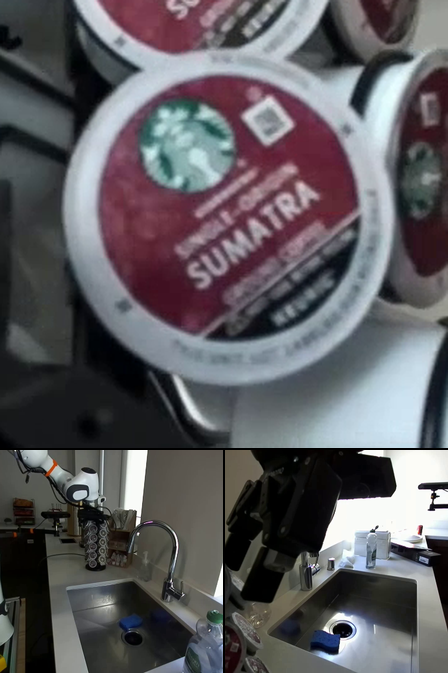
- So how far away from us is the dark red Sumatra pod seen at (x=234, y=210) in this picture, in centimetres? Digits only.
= 16.1
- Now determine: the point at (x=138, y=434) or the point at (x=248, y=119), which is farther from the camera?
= point at (x=248, y=119)
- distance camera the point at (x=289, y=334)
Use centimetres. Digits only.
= 15.9
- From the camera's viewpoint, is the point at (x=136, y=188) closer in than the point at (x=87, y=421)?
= nope
